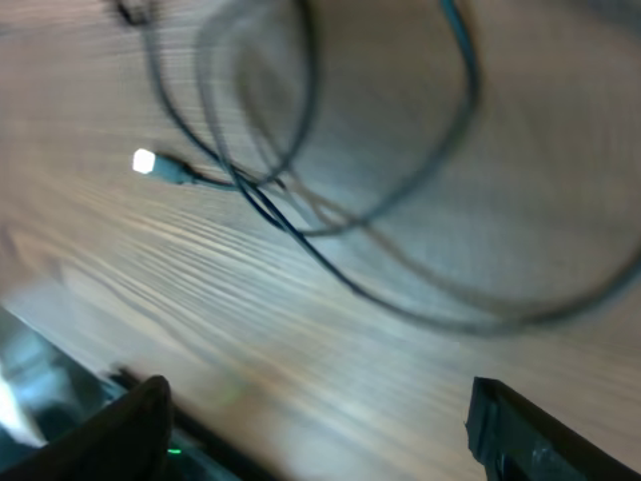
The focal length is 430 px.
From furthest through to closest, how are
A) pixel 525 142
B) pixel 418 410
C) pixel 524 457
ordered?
1. pixel 418 410
2. pixel 525 142
3. pixel 524 457

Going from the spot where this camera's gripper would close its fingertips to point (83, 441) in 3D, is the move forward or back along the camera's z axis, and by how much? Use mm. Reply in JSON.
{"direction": "back", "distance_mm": 30}

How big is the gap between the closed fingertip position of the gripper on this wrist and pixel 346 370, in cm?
17.5

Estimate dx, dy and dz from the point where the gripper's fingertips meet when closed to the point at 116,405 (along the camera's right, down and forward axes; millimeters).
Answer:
(-37, -6, -19)

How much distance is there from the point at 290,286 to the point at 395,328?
71 mm

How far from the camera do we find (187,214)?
11.77 inches

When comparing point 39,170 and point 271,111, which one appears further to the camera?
point 39,170

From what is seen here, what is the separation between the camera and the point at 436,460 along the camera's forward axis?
0.248 m

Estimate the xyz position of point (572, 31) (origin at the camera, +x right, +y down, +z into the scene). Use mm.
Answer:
(79, -65, 132)

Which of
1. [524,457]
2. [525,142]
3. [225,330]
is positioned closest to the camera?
[524,457]

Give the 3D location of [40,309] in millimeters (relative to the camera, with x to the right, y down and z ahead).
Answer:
(-395, 97, 615)

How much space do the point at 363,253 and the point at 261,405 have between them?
191mm

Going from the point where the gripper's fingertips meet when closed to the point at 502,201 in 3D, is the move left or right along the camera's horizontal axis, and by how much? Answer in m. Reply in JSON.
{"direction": "right", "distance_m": 0.069}

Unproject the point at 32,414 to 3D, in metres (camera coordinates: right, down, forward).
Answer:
(-1.365, 0.828, 2.062)

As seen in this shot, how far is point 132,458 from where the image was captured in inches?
3.08

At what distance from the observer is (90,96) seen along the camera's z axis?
0.313 m

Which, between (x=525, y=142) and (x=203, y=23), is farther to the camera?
(x=203, y=23)

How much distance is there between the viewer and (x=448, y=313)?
20.2 centimetres

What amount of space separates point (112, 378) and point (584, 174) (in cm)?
51.5

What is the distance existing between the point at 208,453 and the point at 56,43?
364 millimetres

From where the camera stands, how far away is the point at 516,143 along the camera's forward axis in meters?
0.155

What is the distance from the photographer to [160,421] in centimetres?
9.0

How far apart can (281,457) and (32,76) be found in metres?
0.373

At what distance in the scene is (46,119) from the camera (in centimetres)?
37.0

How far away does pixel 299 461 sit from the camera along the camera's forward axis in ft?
1.133

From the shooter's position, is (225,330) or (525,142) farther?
(225,330)
